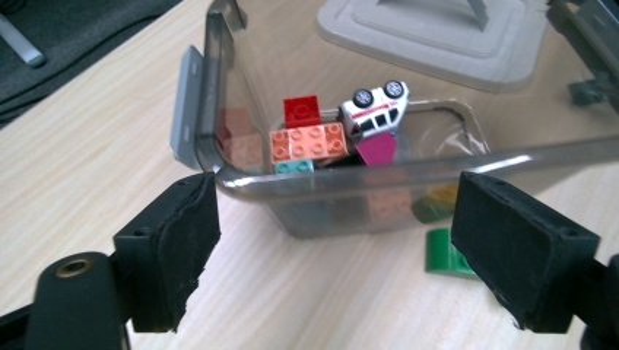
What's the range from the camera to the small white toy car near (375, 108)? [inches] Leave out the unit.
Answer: 10.4
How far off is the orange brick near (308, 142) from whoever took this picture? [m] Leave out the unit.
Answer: 0.273
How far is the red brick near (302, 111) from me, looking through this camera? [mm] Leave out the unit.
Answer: 290
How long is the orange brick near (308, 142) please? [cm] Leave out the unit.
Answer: 6.5
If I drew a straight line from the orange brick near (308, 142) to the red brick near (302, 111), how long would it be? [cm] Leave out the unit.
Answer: 3.5
